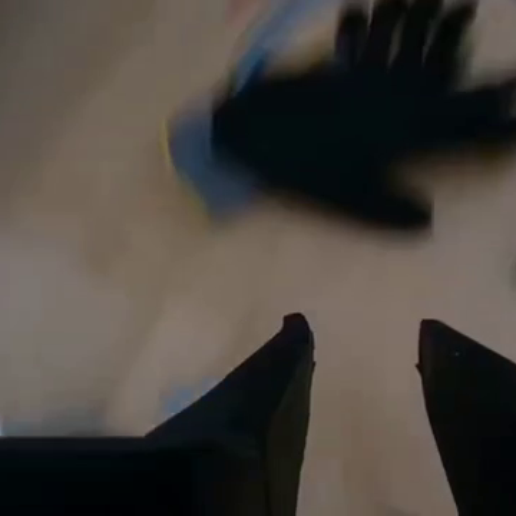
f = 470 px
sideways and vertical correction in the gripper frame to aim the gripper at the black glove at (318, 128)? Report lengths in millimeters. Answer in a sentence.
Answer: In the tool frame, pointing the fingers straight at the black glove at (318, 128) calls for a shift of 11 millimeters to the left and 37 millimeters up.
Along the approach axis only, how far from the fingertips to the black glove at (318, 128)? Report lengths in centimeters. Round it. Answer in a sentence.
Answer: Projected onto the approach axis, the distance from the fingertips to the black glove at (318, 128) comes to 17 centimeters.
